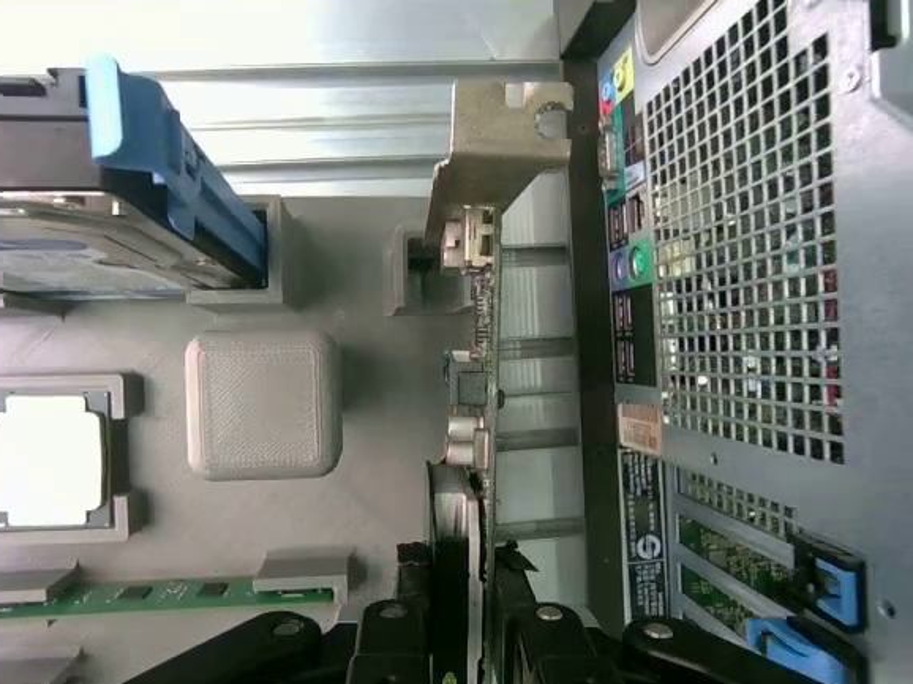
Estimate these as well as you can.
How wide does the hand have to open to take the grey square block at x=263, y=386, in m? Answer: That'd be about 0.029 meters.
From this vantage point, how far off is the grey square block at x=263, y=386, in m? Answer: Somewhere near 0.118 meters.
